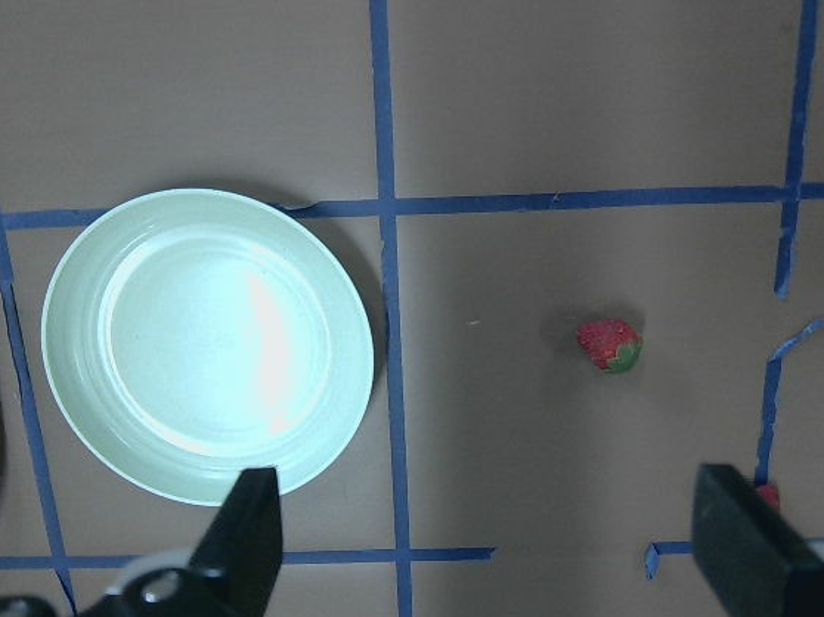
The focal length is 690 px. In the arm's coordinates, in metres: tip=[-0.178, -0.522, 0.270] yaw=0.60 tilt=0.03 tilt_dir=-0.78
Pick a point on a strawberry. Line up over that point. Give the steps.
Strawberry: at (612, 344)
Spot straight below the gripper: (461, 278)
Offset right in the picture: about 0.087 m
Offset up in the picture: about -0.036 m
Picture right, in the arm's axes = (cos(yaw), sin(yaw)) = (cos(0.60), sin(0.60)) = (0.825, 0.565)
Picture up, in the arm's axes = (-sin(yaw), cos(yaw)) = (-0.565, 0.825)
Move = offset right * picture right + offset up * picture up = 0.087 * (0.825, 0.565) + (-0.036) * (-0.565, 0.825) = (0.092, 0.019) m
Target = tip + move = (-0.178, -0.522) + (0.092, 0.019) = (-0.086, -0.503) m
Distance to move = sqrt(0.092^2 + 0.019^2) = 0.094 m
Lined up to begin with (within 0.02 m)? 0.094 >= 0.02, so no
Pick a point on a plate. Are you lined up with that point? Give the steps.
Plate: at (208, 354)
Spot straight below the gripper: (461, 278)
Offset right in the picture: about -0.157 m
Offset up in the picture: about -0.045 m
Picture right, in the arm's axes = (cos(yaw), sin(yaw)) = (cos(0.60), sin(0.60)) = (0.825, 0.565)
Picture up, in the arm's axes = (-sin(yaw), cos(yaw)) = (-0.565, 0.825)
Move = offset right * picture right + offset up * picture up = -0.157 * (0.825, 0.565) + (-0.045) * (-0.565, 0.825) = (-0.104, -0.126) m
Target = tip + move = (-0.178, -0.522) + (-0.104, -0.126) = (-0.282, -0.648) m
Distance to move = sqrt((-0.104)^2 + (-0.126)^2) = 0.163 m
Lined up (within 0.02 m)? 0.163 >= 0.02, so no
